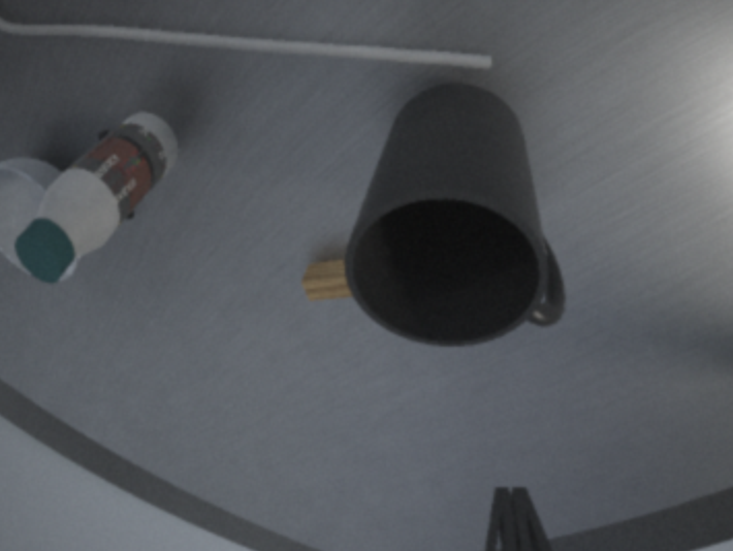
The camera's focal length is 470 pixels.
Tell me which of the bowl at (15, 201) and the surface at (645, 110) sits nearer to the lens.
the surface at (645, 110)
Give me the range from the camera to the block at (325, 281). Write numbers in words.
two hundred ninety-seven millimetres
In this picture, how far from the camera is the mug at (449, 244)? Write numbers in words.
two hundred twenty-nine millimetres
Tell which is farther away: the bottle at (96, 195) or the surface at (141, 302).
the surface at (141, 302)
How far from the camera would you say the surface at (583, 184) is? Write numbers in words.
two hundred thirty-eight millimetres
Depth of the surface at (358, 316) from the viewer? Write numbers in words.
three hundred forty-one millimetres
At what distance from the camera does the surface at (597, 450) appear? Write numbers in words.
four hundred nine millimetres
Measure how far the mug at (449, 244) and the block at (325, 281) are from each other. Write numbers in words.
ninety-seven millimetres
